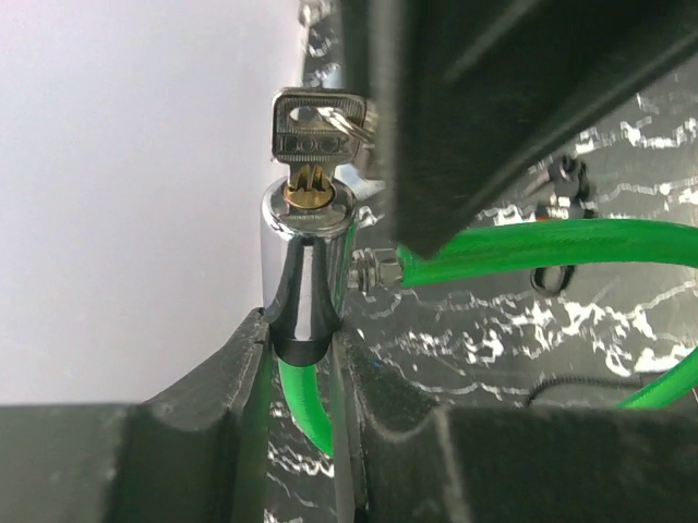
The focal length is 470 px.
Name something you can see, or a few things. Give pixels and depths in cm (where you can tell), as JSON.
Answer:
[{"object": "chrome cylinder lock", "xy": [307, 263], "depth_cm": 10.9}, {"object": "thin black cord", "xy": [564, 180]}, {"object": "silver key", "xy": [316, 131], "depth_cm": 9.6}]

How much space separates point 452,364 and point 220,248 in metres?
0.398

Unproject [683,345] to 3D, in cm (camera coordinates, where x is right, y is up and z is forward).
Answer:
(25.4, -6.5, 37.9)

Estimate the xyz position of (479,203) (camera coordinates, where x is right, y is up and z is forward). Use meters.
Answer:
(0.025, 0.011, 0.094)

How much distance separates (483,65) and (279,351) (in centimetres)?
8.4

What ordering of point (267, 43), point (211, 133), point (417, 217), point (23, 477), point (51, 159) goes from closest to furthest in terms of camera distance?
point (23, 477), point (417, 217), point (51, 159), point (211, 133), point (267, 43)

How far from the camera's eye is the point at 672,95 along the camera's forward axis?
16.32 inches

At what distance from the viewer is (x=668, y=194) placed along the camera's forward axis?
404 millimetres

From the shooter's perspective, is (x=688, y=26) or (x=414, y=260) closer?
(x=688, y=26)

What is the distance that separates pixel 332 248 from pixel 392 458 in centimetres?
6.1

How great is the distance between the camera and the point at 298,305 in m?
0.116

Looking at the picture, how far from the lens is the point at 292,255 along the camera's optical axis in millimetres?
108

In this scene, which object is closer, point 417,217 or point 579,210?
point 417,217

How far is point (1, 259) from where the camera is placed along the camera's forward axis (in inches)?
20.62

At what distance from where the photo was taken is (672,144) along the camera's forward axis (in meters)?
0.408

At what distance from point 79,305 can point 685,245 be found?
24.79 inches

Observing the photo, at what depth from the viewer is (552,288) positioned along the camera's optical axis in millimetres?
456

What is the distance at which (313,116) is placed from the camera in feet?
0.312
